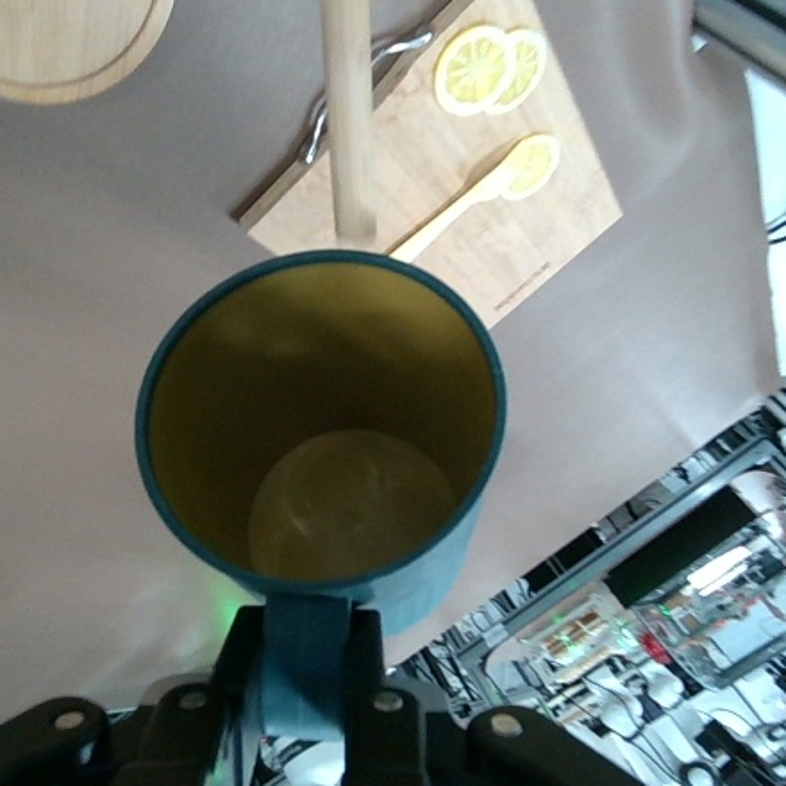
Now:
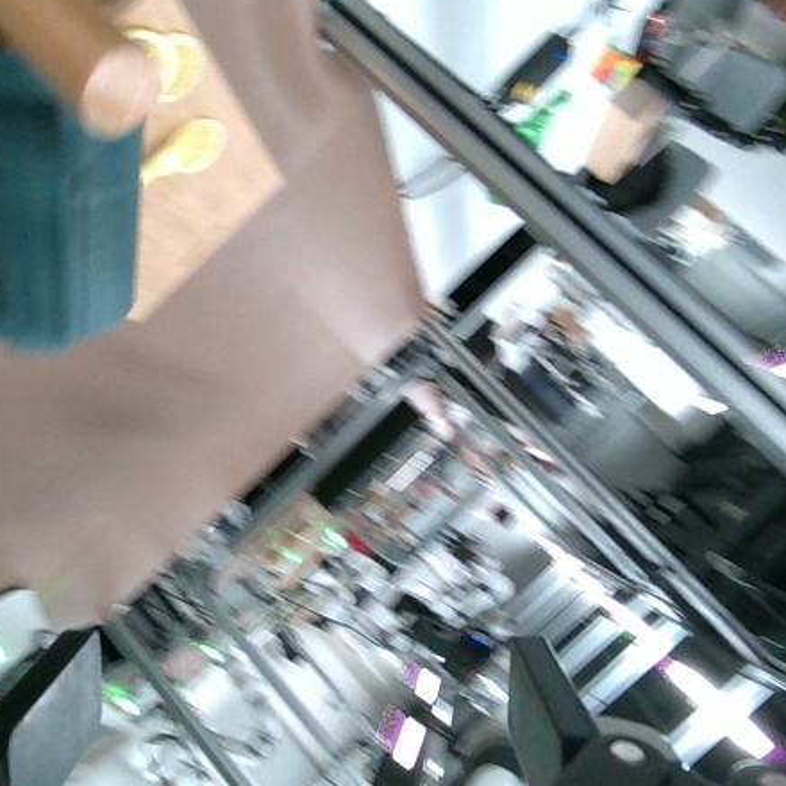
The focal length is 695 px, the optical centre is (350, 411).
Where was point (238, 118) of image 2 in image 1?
[580, 135]
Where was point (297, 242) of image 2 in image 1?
[628, 289]
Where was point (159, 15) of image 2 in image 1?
[504, 6]
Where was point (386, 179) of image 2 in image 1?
[748, 217]
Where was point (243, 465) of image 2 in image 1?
[536, 541]
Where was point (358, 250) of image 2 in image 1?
[700, 304]
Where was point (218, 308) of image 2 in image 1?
[529, 360]
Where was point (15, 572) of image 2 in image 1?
hidden
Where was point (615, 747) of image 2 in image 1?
on the gripper
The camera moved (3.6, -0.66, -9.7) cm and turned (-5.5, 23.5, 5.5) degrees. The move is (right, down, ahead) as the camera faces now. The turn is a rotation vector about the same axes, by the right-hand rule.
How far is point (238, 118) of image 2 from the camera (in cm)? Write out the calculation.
Match in image 1: (580, 135)
Lens distortion: small
Corrected for the turn = (580, 135) rotated by (5.5, -23.5, -5.5) degrees = (260, 60)
Parallax in y = 60 - 118 = -58 px
Pixels from centre = 60 - 411 = -351 px
Depth = (focal length · move down - pixels from centre · move ahead) / parallax = (695 · (-0.66) - (-351) · (-9.7)) / (-58) = (-458.7 - 3404.7) / (-58) = -3863.4 / (-58) = 66.6 cm
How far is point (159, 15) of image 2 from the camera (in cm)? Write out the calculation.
Match in image 1: (504, 6)
Lens distortion: small
Corrected for the turn = (504, 6) rotated by (5.5, -23.5, -5.5) degrees = (169, -92)
Parallax in y = -92 - 15 = -107 px
Pixels from centre = -92 - 411 = -503 px
Depth = (focal length · move down - pixels from centre · move ahead) / parallax = (695 · (-0.66) - (-503) · (-9.7)) / (-107) = (-458.7 - 4879.1) / (-107) = -5337.8 / (-107) = 49.9 cm
